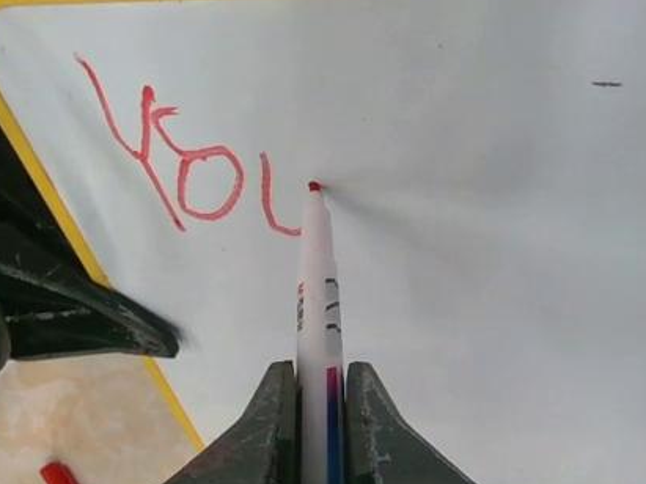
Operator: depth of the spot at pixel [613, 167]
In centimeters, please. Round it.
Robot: around 17 centimeters
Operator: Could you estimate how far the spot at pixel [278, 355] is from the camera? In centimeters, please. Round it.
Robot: around 26 centimeters
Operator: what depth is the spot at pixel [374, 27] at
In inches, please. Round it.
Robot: around 6 inches
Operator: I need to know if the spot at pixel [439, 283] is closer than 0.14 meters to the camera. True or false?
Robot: false
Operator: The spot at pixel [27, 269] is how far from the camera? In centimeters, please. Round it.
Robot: around 25 centimeters
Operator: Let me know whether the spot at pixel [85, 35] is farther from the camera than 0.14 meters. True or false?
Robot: true
